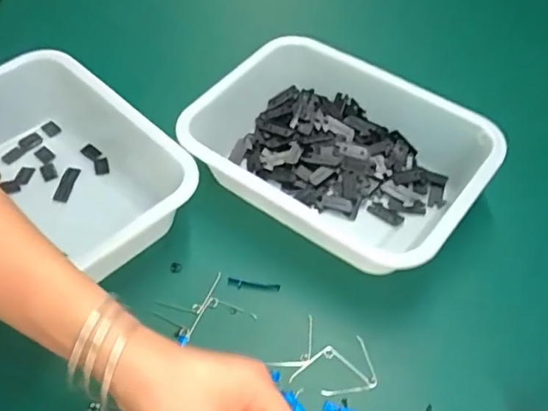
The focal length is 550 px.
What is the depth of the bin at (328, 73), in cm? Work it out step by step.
Opposite edges: (222, 77), (461, 222)
Real size ~ 24.9 cm
Apparent size = sqrt((461 - 222)**2 + (222 - 77)**2) = 280 px
Depth = focal length * real size / apparent size = 550 * 24.9 / 280 = 48.9 cm
